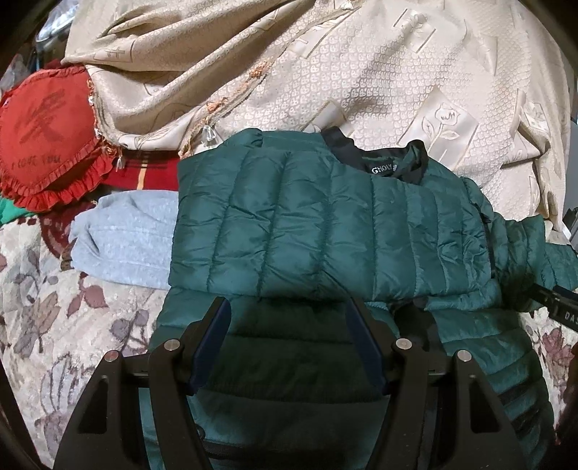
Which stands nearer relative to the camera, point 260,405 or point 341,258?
point 260,405

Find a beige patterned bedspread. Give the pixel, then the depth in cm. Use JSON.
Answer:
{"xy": [361, 72], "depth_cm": 23.7}

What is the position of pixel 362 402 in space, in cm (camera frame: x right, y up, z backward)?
(4.9, -10.8, -11.6)

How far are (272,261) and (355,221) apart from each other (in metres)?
0.086

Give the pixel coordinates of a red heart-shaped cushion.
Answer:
(47, 137)

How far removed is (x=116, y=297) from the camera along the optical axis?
18.4 cm

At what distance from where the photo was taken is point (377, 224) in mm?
207

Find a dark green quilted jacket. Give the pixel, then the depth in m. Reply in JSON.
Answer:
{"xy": [325, 224], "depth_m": 0.200}

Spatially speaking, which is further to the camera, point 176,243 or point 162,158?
point 162,158

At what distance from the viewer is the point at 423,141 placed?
0.903 ft

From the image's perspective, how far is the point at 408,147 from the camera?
28.8cm

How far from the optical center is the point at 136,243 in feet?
0.705

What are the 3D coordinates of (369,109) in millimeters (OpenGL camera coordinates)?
(128, 212, -291)

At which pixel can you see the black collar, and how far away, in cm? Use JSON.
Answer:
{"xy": [383, 159], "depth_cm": 27.8}

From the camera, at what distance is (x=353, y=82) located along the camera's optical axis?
24.3 centimetres

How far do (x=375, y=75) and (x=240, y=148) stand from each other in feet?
0.790

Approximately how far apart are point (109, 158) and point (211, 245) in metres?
0.318

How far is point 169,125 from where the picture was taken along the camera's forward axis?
11.15 inches

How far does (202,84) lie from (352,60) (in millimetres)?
229

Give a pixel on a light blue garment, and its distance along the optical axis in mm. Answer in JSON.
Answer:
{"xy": [123, 238], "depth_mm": 211}

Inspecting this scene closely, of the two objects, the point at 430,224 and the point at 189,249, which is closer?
the point at 189,249

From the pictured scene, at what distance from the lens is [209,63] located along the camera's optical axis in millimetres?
234
